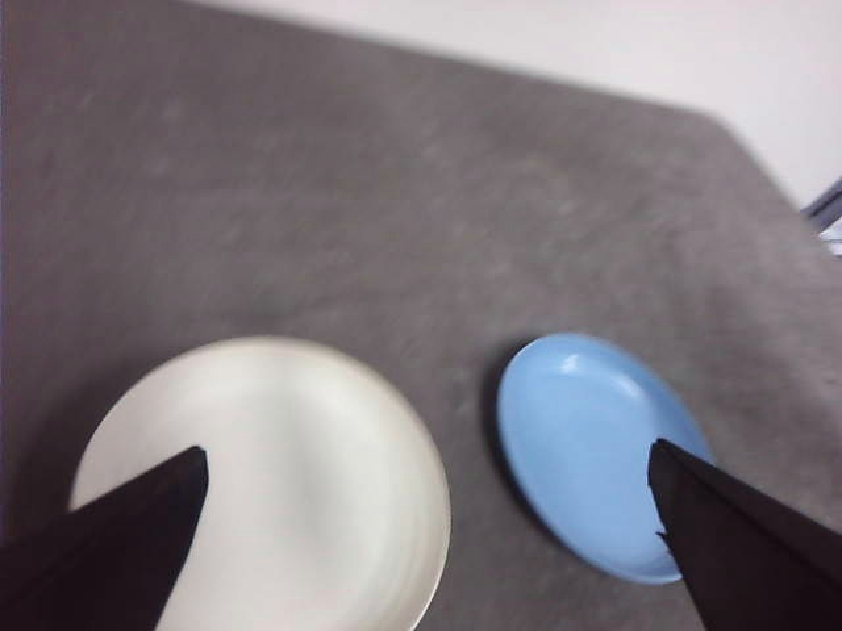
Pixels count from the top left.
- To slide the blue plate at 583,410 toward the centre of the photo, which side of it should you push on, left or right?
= right
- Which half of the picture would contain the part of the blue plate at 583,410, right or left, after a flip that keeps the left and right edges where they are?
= right
